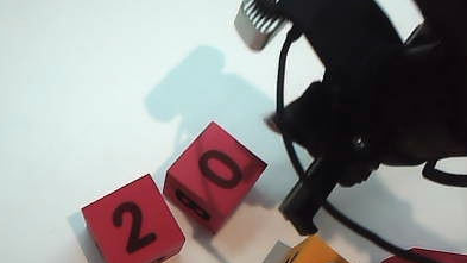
Q: check: width of the pinkish-red block at 215,171 < 2 centimeters? True or false?
A: False.
Q: depth of the pinkish-red block at 215,171
Give it in cm.
A: 36.2
